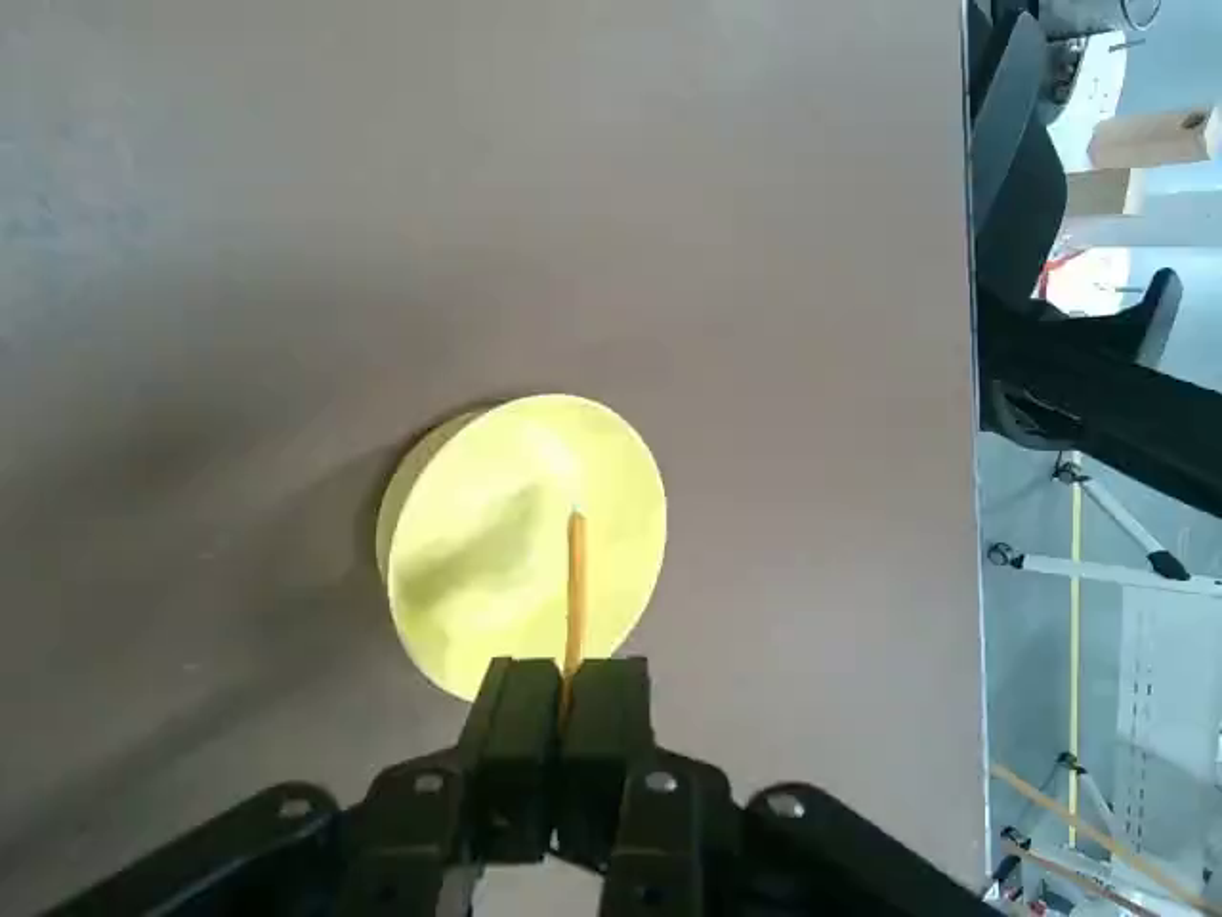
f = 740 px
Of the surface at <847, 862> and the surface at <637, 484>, the surface at <637, 484> is lower.
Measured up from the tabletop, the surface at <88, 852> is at 0 mm.
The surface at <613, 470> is 31 mm above the tabletop.
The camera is 267 mm above the tabletop.
